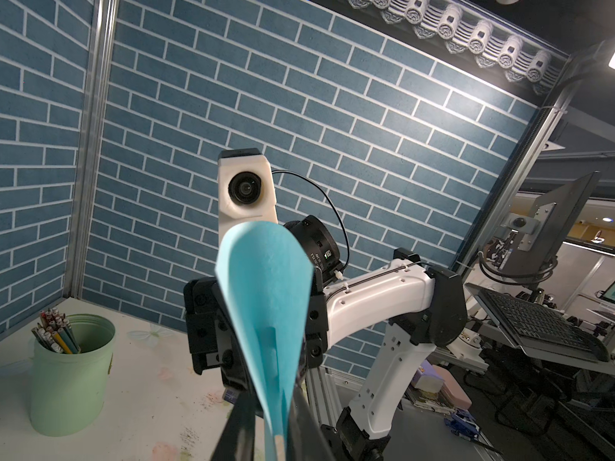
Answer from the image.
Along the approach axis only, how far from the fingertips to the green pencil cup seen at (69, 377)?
20 centimetres
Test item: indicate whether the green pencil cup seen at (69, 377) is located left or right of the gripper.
left
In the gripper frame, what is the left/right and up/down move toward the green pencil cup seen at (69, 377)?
left: 30 centimetres / down: 25 centimetres
